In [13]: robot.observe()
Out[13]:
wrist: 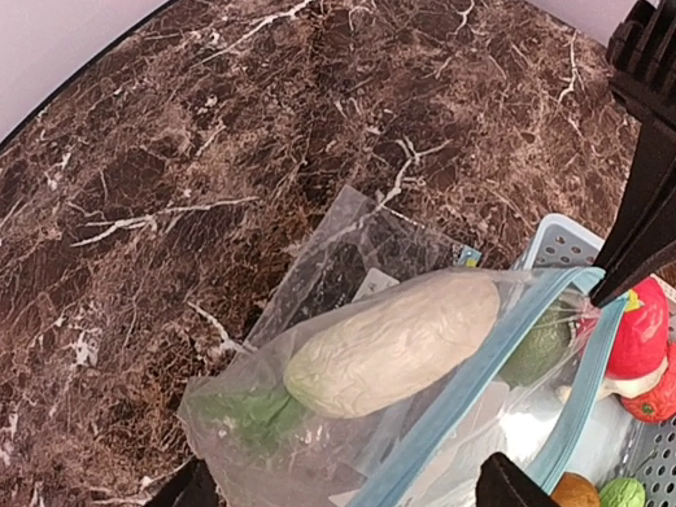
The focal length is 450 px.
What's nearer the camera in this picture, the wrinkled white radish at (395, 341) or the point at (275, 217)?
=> The wrinkled white radish at (395, 341) is in front.
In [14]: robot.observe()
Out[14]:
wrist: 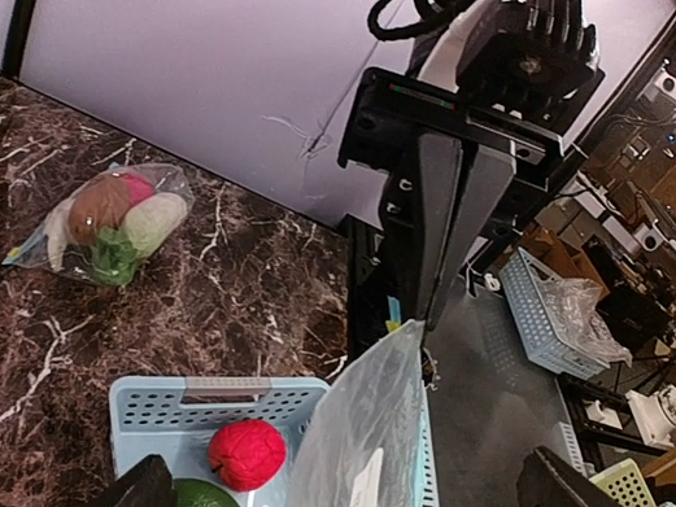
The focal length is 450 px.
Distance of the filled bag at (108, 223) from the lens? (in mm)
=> That's 391 millimeters.
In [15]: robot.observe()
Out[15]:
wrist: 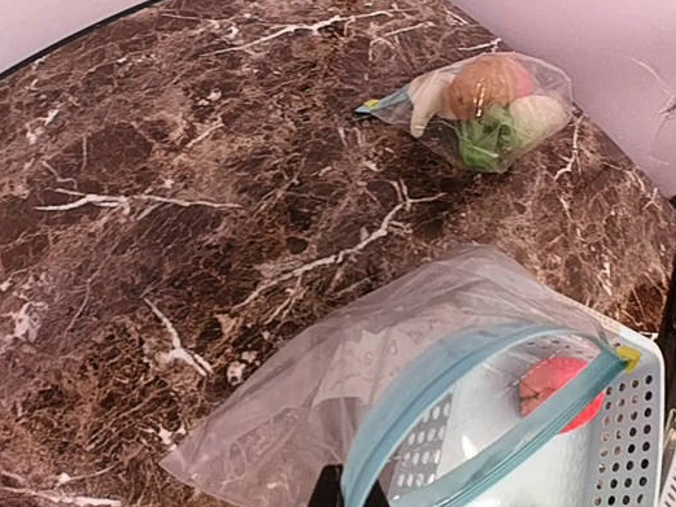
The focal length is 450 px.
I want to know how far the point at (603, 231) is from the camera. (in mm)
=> Estimated at 477 millimeters.
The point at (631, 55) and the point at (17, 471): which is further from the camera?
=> That would be the point at (631, 55).
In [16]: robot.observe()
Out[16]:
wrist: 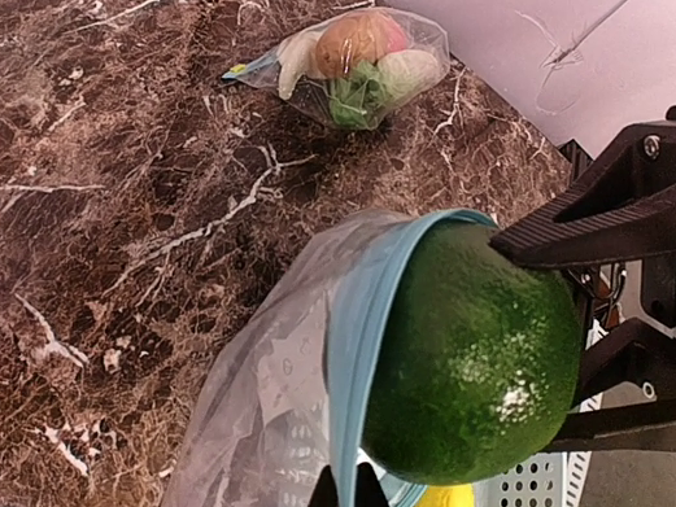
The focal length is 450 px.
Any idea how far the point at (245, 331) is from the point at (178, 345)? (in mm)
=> Around 50 millimeters.
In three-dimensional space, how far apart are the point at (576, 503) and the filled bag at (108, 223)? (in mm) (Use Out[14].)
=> Just about 427 millimeters.
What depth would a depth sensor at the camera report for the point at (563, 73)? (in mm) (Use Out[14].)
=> I'd estimate 122 millimeters.
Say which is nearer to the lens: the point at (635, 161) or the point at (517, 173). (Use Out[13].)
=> The point at (635, 161).
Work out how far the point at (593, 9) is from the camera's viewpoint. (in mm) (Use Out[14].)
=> Depth: 575 millimeters.
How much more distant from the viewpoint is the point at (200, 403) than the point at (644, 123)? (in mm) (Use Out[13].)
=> Close to 156 millimeters.
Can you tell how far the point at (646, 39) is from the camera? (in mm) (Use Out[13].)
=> Close to 76 millimeters.
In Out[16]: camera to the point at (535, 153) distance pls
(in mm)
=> The depth is 604 millimeters.
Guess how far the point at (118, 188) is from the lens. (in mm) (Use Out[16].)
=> That's 313 millimeters.
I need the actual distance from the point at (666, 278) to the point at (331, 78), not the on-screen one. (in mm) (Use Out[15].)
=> Around 499 millimeters.
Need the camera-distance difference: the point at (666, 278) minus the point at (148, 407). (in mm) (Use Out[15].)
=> Just about 217 millimeters.
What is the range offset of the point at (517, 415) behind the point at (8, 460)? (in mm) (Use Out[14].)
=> Around 404 millimeters deeper.
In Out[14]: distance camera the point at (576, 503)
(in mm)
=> Looks like 66 millimeters.
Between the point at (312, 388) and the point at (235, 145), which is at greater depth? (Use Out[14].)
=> the point at (235, 145)
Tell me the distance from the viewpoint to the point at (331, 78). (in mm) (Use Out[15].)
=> The point at (331, 78) sits about 449 millimeters away.
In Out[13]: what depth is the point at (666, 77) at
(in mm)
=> The point at (666, 77) sits about 76 millimeters away.
